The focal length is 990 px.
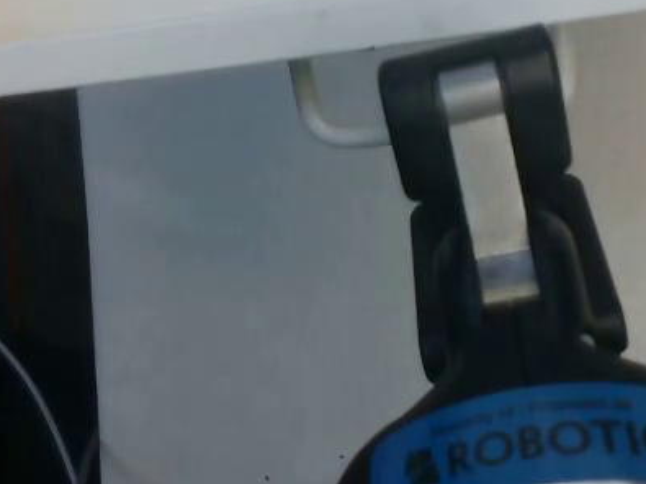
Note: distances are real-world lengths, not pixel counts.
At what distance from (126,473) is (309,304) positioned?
0.20 meters

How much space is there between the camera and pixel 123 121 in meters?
0.61

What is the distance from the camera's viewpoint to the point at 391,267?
590mm

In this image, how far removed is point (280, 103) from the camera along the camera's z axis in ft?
1.89

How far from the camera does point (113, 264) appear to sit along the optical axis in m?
0.65

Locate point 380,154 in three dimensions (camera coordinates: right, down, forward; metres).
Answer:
(0.033, -0.050, 0.567)

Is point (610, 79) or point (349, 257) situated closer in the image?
point (610, 79)

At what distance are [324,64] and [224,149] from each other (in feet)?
0.27

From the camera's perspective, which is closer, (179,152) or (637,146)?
(637,146)

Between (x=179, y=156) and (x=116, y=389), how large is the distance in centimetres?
17.9

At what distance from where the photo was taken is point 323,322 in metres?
0.62

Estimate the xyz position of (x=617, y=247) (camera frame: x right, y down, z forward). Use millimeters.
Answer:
(162, 3, 545)

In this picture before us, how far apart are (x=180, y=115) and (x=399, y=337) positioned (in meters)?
0.19

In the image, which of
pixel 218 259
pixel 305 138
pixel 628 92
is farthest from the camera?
pixel 218 259

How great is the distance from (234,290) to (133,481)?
177mm

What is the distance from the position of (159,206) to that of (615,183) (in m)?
0.28

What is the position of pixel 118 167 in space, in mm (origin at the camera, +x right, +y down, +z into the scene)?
(-127, -46, 621)

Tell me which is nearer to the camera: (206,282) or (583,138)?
(583,138)

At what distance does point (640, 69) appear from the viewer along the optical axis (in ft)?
1.67

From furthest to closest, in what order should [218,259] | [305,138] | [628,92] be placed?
1. [218,259]
2. [305,138]
3. [628,92]

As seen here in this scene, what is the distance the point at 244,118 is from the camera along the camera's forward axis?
58.5cm

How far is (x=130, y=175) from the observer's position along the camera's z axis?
2.036 feet

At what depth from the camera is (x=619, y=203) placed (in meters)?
0.54
